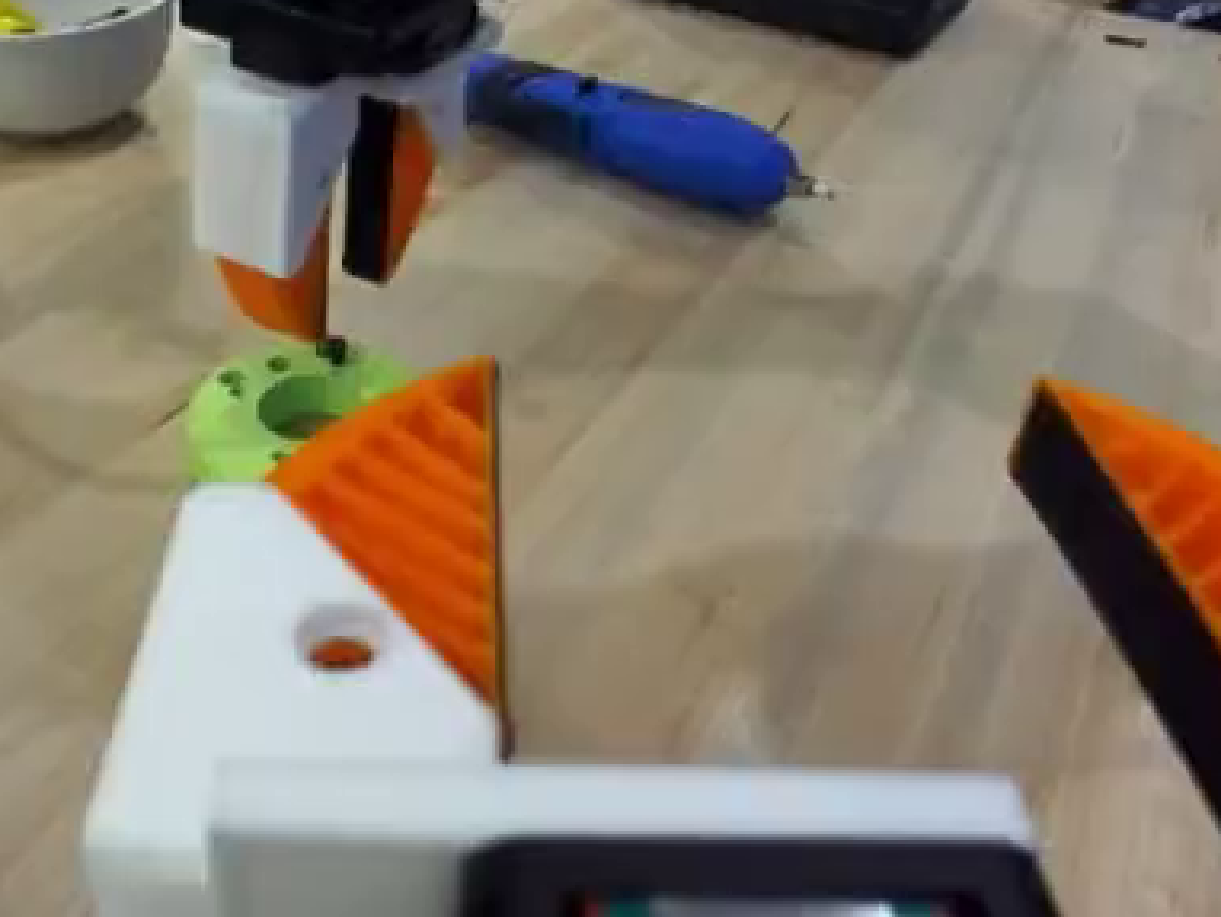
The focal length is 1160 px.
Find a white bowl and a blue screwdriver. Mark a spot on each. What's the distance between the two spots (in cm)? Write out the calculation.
White bowl: at (30, 84), depth ≈ 57.1 cm
Blue screwdriver: at (669, 145), depth ≈ 57.6 cm
Difference across the image ≈ 31.6 cm
Depth difference = 57.6 - 57.1 = 0.5 cm
Straight-line distance = √(difference across the image² + depth difference²) = √(31.6² + 0.5²) = 31.6 cm
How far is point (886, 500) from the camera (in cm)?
42.3
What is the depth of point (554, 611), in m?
0.37
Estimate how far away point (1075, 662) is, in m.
0.36
